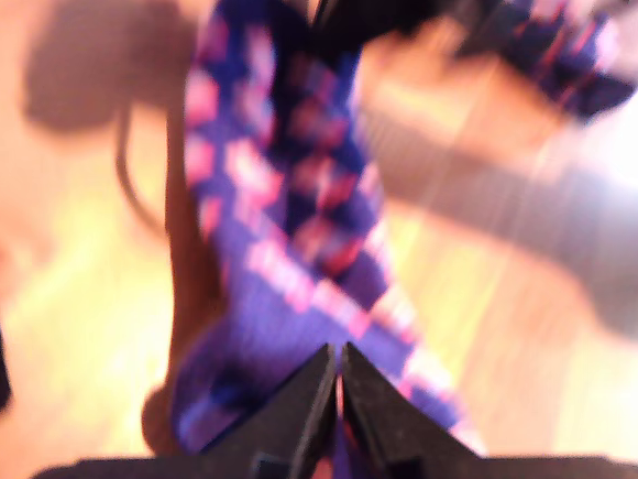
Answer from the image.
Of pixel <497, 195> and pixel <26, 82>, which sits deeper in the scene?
Pixel <497, 195>.
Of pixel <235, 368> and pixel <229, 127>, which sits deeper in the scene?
Pixel <229, 127>.
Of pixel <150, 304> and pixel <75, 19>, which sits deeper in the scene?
Pixel <75, 19>.
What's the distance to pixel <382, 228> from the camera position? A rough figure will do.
8 in from the camera.
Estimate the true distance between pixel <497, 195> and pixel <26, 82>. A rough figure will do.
It's about 8 in.
